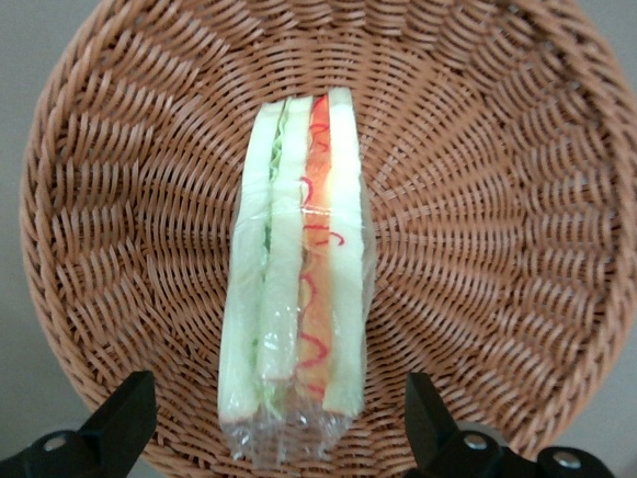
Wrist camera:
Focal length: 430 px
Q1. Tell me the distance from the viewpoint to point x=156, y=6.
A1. 7.4 inches

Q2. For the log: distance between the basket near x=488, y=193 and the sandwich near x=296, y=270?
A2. 5.3 inches

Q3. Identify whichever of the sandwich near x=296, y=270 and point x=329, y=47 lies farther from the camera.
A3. point x=329, y=47

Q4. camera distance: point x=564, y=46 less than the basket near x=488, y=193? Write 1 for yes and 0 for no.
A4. 1

